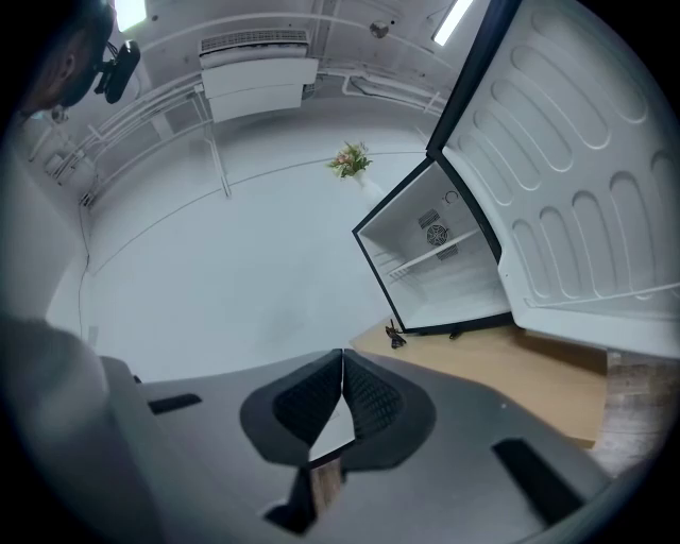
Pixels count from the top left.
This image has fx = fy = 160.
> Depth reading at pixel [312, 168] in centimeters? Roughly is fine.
121 cm
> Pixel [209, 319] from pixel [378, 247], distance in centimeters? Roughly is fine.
107 cm
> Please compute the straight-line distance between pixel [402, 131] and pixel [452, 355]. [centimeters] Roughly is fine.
264 cm
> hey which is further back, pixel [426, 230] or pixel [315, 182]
Pixel [315, 182]
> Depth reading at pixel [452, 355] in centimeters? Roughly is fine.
36 cm
